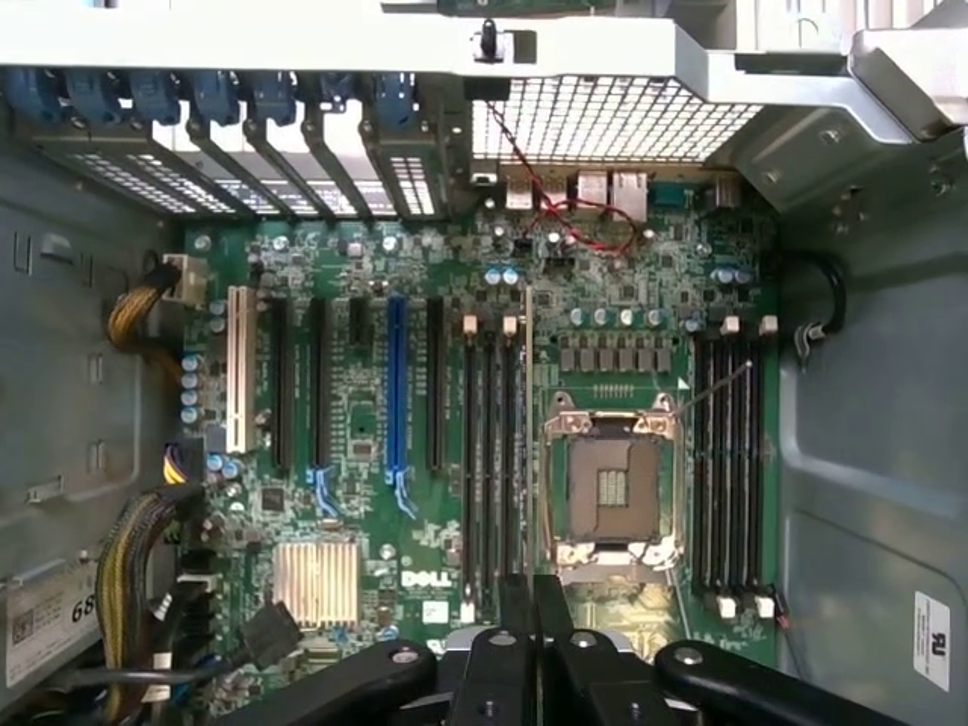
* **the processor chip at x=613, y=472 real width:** 4.8 centimetres
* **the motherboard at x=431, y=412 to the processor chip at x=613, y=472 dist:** 10.3 centimetres
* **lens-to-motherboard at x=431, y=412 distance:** 31.7 centimetres
